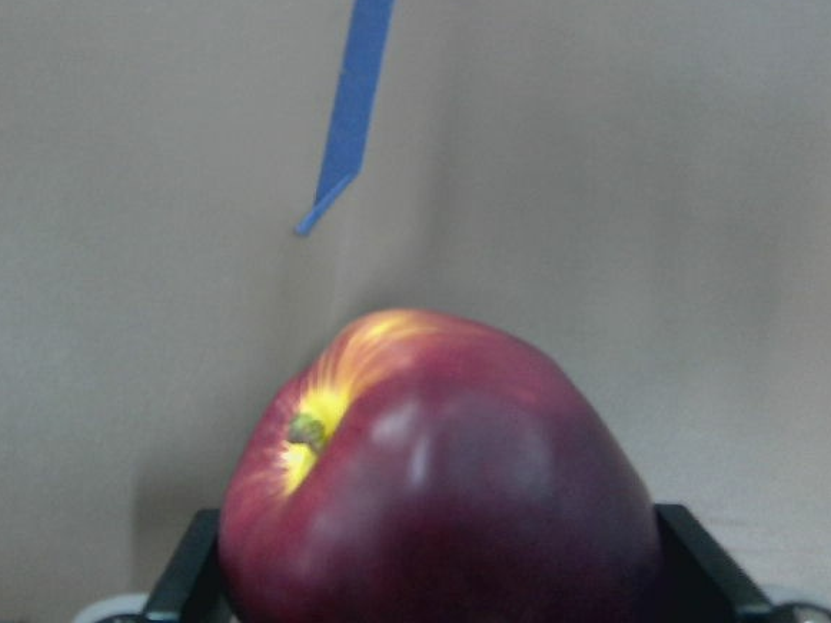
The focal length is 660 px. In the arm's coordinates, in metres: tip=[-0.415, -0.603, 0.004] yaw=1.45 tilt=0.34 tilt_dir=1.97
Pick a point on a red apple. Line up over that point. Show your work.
Red apple: pixel (429, 479)
Going straight down, the gripper lands at: (435, 520)
Gap right in the picture ≈ -0.018 m
Gap up in the picture ≈ 0.022 m
Picture right, in the arm's axes = (cos(yaw), sin(yaw)) = (cos(1.45), sin(1.45)) = (0.121, 0.993)
Picture up, in the arm's axes = (-sin(yaw), cos(yaw)) = (-0.993, 0.121)
Move = gap right * picture right + gap up * picture up = -0.018 * (0.121, 0.993) + 0.022 * (-0.993, 0.121) = (-0.024, -0.015) m
Target = tip + move = (-0.415, -0.603) + (-0.024, -0.015) = (-0.439, -0.618) m
Length of the move = sqrt((-0.024)^2 + (-0.015)^2) = 0.028 m
Lined up to begin with (within 0.02 m)? 0.028 >= 0.02, so no
